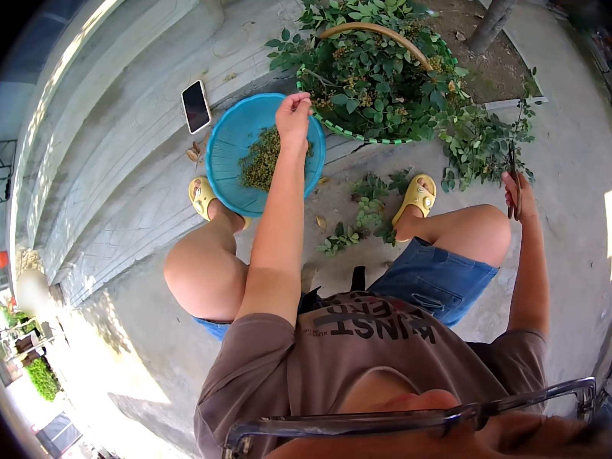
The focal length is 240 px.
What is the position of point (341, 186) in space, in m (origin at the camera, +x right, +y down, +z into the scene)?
(0.128, -0.155, 0.846)

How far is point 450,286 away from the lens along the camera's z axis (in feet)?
1.225

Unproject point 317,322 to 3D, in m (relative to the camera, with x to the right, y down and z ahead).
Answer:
(0.013, 0.124, 0.298)

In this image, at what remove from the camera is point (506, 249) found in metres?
0.320

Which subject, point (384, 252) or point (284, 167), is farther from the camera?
point (384, 252)

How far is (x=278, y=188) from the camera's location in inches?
15.42

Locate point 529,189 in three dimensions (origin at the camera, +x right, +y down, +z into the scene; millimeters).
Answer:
(442, -88, 307)

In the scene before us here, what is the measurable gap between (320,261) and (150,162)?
2.466ft

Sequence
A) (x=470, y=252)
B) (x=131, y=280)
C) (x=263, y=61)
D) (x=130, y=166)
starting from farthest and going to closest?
(x=131, y=280)
(x=130, y=166)
(x=263, y=61)
(x=470, y=252)

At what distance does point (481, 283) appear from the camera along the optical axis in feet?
1.135

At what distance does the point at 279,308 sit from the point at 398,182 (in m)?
0.689

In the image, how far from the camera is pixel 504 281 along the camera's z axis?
76.2 cm

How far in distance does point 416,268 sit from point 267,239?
306 millimetres

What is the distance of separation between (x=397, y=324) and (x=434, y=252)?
0.664 feet

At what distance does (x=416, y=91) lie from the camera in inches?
18.99

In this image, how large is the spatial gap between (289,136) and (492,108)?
0.887 metres

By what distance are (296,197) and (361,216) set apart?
19.50 inches

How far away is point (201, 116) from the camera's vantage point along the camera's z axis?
58.3 cm

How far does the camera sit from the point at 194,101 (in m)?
0.575

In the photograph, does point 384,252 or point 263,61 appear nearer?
point 263,61

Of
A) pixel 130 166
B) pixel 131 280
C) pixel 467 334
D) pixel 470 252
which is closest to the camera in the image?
pixel 470 252

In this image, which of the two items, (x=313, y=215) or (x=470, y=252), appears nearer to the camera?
(x=470, y=252)

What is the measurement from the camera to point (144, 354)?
4.135ft
